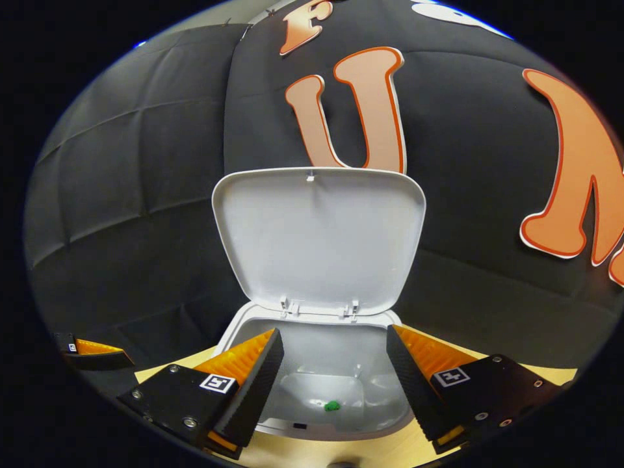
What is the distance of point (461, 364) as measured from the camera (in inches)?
2.29

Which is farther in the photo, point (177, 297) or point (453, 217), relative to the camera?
point (177, 297)

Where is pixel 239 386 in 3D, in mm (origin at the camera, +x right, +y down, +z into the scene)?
(-35, 77, 68)

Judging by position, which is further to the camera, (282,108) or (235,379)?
(282,108)

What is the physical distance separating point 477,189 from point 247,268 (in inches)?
14.52

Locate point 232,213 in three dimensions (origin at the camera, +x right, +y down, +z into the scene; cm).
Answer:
(-7.6, -2.2, 19.1)

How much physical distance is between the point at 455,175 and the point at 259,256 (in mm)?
332

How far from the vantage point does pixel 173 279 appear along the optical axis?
2.043ft

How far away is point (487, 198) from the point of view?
0.843 feet

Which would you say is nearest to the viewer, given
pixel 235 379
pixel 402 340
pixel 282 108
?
pixel 235 379

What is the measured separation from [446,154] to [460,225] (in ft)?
0.471

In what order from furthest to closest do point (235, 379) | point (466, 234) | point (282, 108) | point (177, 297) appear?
point (177, 297) → point (282, 108) → point (466, 234) → point (235, 379)

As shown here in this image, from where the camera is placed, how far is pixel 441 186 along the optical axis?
12.12 inches

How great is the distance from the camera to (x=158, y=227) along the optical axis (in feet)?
1.820

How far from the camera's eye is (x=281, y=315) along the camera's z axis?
0.795 ft

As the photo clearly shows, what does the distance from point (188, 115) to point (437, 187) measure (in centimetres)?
73.5

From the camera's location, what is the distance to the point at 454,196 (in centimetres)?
30.0

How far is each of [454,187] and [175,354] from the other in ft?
3.710

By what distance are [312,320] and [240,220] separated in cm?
15.9

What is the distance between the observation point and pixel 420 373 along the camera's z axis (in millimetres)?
68

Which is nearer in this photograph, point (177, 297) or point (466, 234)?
point (466, 234)

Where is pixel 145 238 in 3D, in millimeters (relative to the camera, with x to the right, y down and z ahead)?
(-542, 13, 533)

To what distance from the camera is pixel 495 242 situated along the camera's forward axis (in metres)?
0.263
